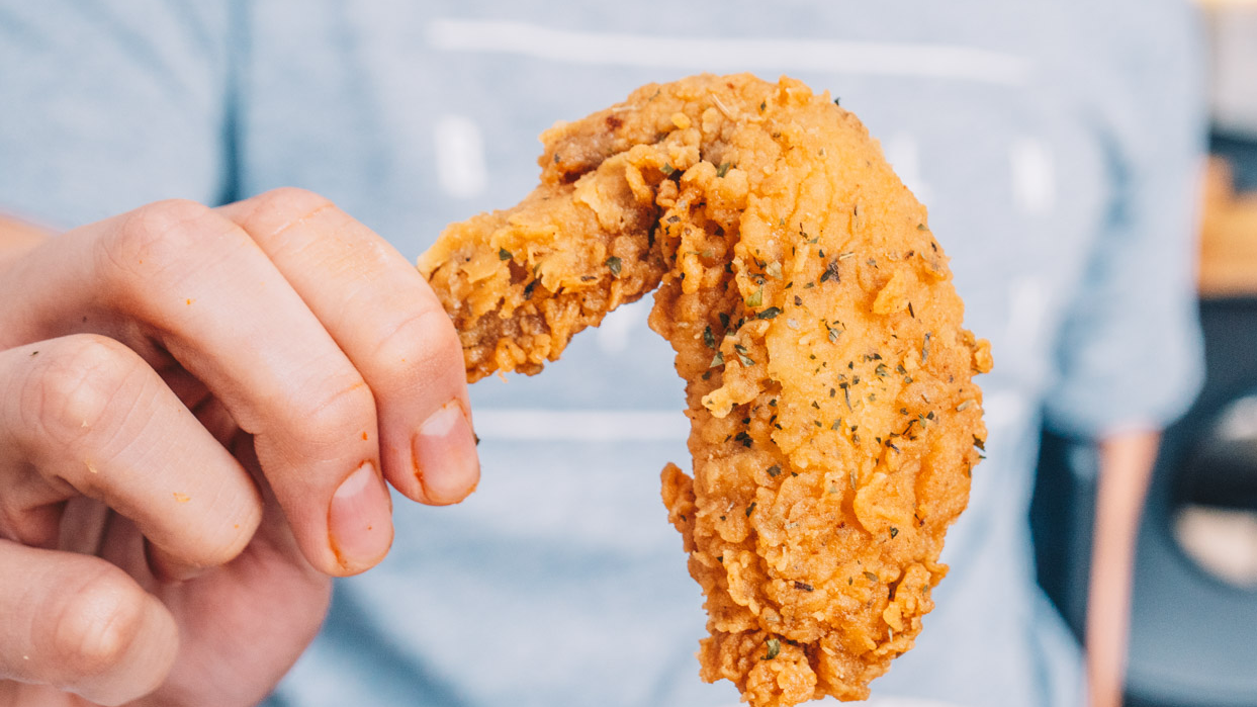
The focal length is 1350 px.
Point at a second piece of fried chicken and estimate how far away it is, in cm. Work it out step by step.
Pixel: (755, 357)
Edge pixels: (624, 102), (906, 648)
Span in pixels = sqrt((906 - 624)^2 + (648 - 102)^2) = 615 px
Real span: about 9.3 cm
Depth = focal length * real span / span in pixels = 1350 * 9.3 / 615 = 20.4 cm
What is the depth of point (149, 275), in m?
0.201
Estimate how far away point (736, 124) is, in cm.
20.5
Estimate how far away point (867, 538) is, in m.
0.202
